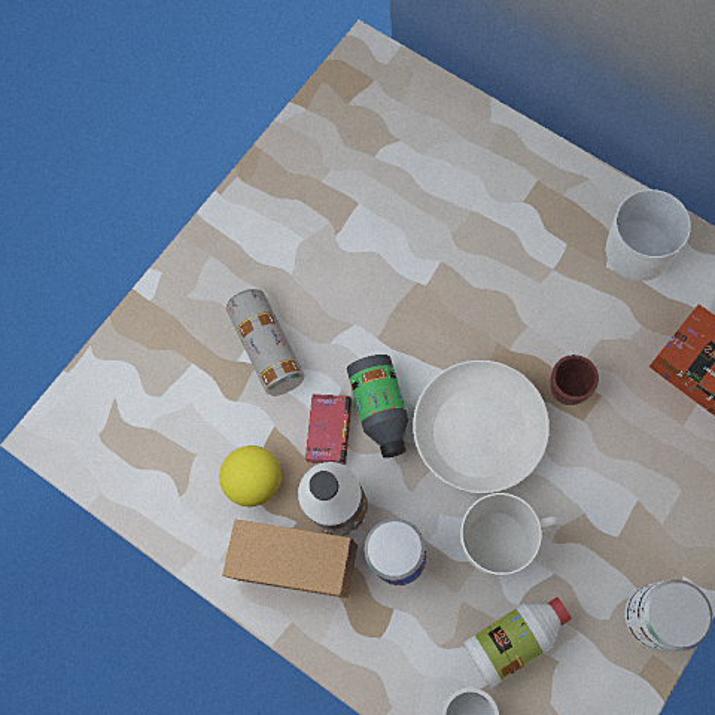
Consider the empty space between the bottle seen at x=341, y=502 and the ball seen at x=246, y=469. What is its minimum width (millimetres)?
40mm.
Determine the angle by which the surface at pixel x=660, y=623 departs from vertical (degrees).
89 deg.
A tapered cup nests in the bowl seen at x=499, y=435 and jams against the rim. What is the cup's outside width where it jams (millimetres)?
162mm.
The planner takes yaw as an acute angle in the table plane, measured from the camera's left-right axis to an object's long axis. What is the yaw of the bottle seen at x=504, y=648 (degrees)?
30 deg.
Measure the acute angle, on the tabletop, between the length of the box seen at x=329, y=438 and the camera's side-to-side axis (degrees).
85 deg.
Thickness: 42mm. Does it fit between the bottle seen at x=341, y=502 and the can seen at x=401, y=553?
No.
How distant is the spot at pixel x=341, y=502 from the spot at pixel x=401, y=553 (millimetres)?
85mm.
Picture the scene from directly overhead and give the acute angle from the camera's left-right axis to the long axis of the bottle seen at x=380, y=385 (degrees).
75 deg.
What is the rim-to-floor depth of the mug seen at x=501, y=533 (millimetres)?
94mm.
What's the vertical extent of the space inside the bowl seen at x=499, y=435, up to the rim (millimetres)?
36mm.
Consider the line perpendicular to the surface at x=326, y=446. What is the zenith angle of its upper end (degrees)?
0 deg.
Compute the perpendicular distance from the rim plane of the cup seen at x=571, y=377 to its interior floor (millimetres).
45mm.
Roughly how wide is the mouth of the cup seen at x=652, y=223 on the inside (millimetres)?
91mm.
